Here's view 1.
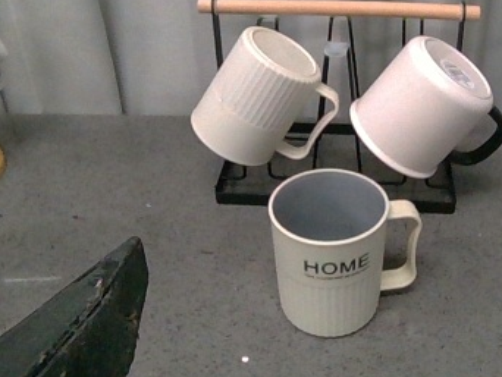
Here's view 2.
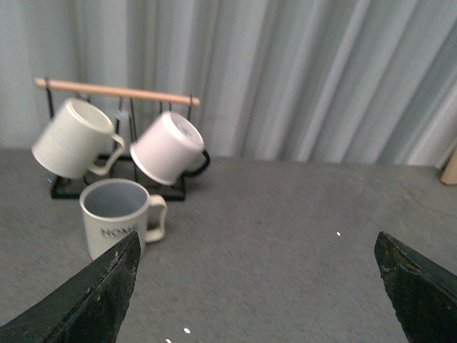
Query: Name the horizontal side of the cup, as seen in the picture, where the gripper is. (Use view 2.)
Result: right
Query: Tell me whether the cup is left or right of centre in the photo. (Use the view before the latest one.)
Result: right
